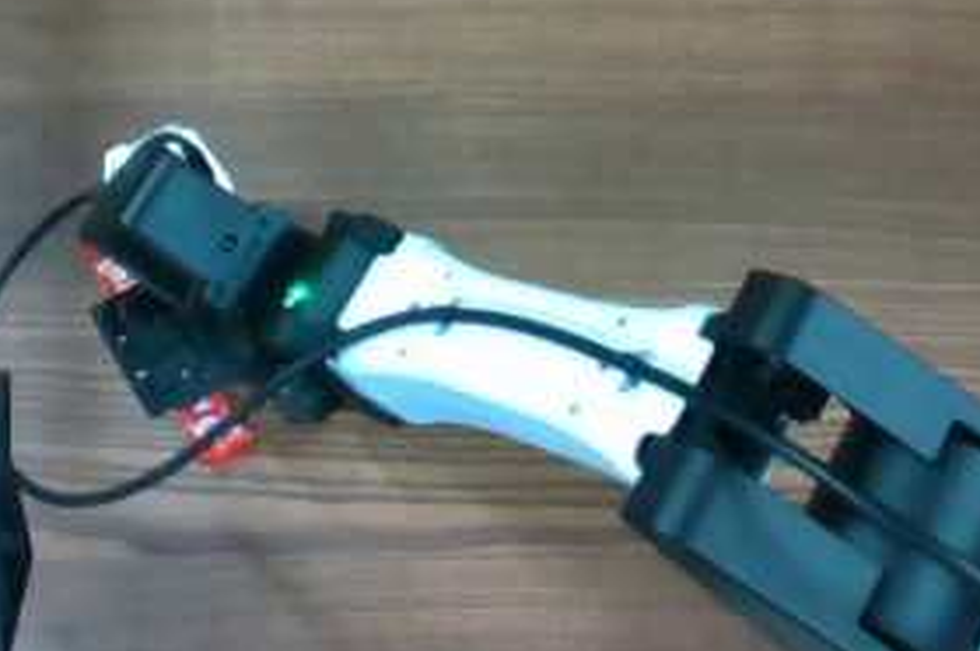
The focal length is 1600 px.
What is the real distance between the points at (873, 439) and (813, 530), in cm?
5.0
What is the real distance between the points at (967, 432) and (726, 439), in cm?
7.3
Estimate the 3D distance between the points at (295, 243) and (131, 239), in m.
0.071
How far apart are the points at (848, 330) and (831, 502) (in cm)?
6.0
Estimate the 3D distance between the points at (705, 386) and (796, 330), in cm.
3.3
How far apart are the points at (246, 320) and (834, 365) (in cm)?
28.7
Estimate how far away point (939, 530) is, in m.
0.487
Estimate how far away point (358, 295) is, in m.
0.628
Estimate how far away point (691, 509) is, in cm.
46.5
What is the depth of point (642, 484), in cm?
47.8
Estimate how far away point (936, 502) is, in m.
0.490
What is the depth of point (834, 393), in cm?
48.2
